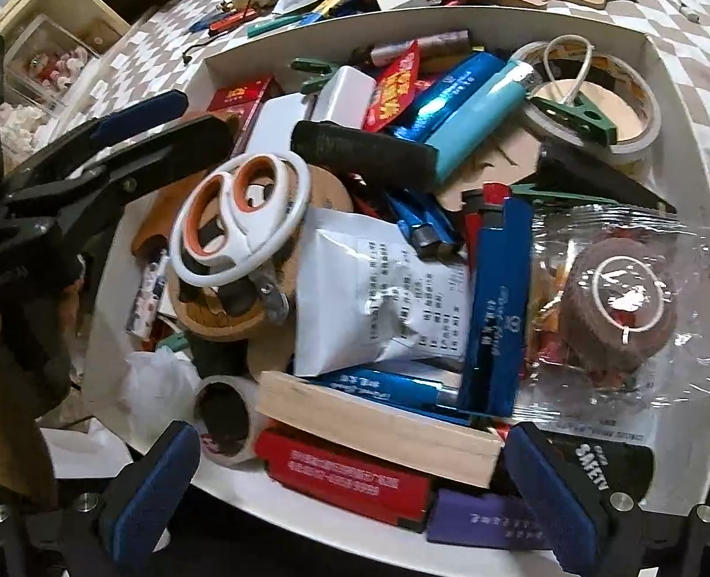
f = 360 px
Prompt: depth of the point at (633,277)
(in mm) No need to be exact. Just the number.
Response: 102

Prompt: How far away from the viewer does the point at (417,274) sit in mm? No need to be exact. Just the number.
Response: 143

Prompt: How far away from the viewer does the point at (528,336) sit in mm? No need to be exact. Just the number.
Response: 126

Prompt: If I'm looking through this camera, how far away is the point at (127,177) in mm? No need to be exact. Just the number.
Response: 92

Prompt: Looking at this photo, what's the depth of the point at (503,427) in mm? No need to be exact. Just the number.
Response: 120

Prompt: What's the camera's distance to the point at (598,119) in mm? No need to be exact. Just the number.
Response: 128

